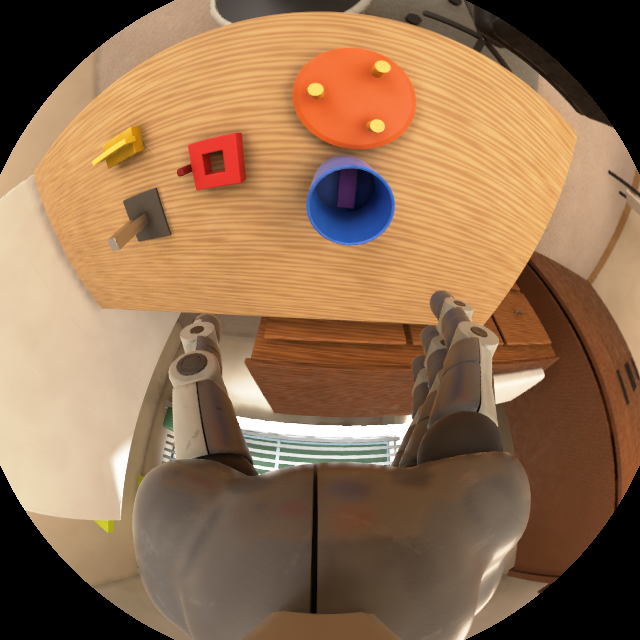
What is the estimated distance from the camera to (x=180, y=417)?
0.07 m

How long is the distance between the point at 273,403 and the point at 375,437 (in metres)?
1.04

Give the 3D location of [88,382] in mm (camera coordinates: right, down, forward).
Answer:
(-1029, 278, 501)

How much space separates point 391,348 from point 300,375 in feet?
0.90

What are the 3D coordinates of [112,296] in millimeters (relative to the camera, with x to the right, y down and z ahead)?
(-791, -90, 527)

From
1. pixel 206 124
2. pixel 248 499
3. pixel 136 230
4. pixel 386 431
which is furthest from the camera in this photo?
pixel 386 431

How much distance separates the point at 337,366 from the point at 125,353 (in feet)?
3.59

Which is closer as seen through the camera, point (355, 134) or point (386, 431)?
point (355, 134)

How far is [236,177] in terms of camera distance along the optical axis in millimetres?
270

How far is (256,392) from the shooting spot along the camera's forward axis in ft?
5.35

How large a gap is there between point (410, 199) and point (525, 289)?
1.18 metres

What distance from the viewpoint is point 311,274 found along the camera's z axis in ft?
1.52

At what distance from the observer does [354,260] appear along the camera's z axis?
1.409ft

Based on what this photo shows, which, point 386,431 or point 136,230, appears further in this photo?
point 386,431

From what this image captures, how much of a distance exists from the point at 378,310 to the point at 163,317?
1298 mm

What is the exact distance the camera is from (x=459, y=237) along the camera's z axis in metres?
0.36

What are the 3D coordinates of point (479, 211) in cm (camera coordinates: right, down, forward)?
(32.1, -21.9, 30.2)

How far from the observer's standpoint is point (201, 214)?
1.130 feet

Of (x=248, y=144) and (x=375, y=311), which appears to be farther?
(x=375, y=311)

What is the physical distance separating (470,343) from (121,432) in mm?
1376

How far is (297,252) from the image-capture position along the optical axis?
42.0 centimetres

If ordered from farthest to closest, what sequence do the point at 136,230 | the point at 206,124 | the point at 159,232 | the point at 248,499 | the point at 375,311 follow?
1. the point at 375,311
2. the point at 159,232
3. the point at 136,230
4. the point at 206,124
5. the point at 248,499

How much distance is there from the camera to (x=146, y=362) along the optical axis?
94.1 centimetres
